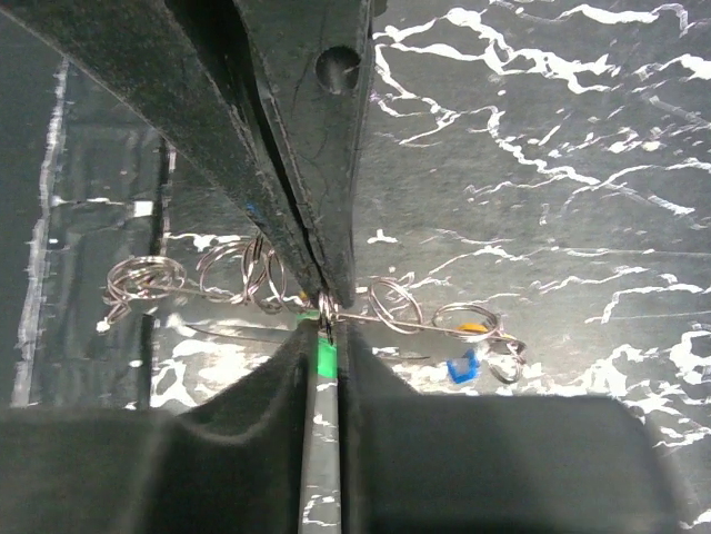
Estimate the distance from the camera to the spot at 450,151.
30.4 centimeters
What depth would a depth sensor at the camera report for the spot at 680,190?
30.4 centimeters
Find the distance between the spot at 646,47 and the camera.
32.0 centimeters
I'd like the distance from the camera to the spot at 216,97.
8.5 centimeters
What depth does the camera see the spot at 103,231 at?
29.2 centimeters
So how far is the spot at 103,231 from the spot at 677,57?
38.6 centimeters
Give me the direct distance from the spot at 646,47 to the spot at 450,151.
15.3 centimeters
